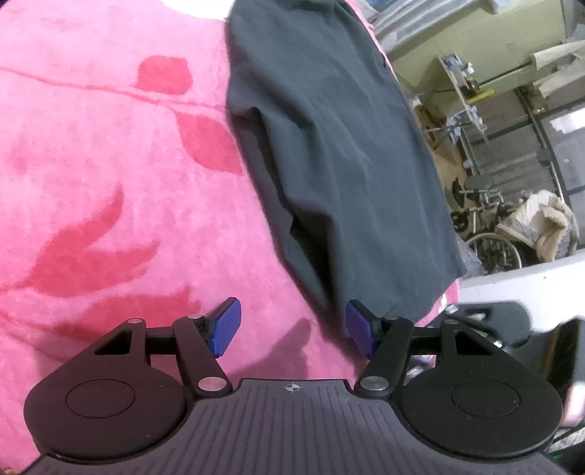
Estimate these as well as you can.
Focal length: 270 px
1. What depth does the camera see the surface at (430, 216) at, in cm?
~35 cm
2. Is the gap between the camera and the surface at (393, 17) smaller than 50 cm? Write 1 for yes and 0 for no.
0
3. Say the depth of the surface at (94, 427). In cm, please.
~4 cm
